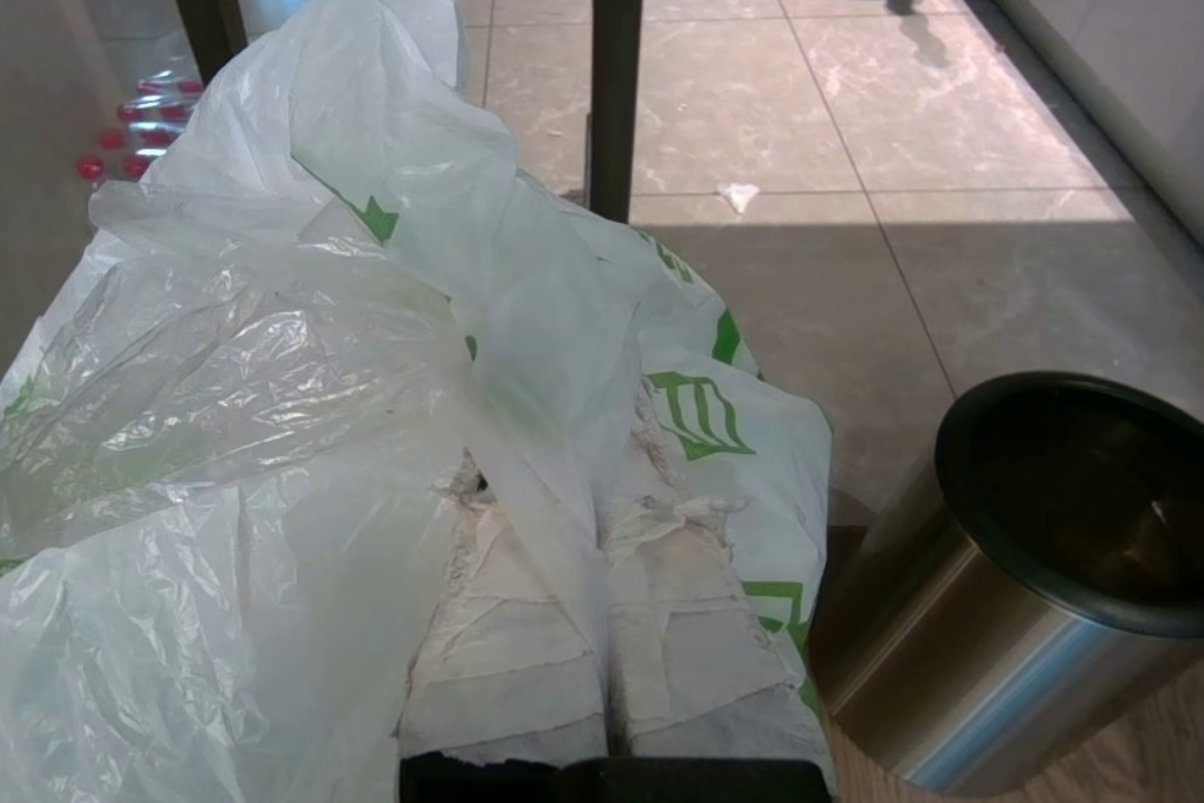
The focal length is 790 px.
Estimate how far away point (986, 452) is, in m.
0.573
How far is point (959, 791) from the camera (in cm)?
69.2
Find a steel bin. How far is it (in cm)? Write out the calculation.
Position in the image: (1047, 588)
Opposite edges: (937, 434), (1125, 709)
Apparent span = sqrt((1125 - 937)**2 + (709 - 434)**2) = 333 px
Real span ~ 22.4 cm
Distance = focal length * real span / apparent span = 790 * 22.4 / 333 = 53.1 cm
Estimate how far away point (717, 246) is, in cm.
117.6
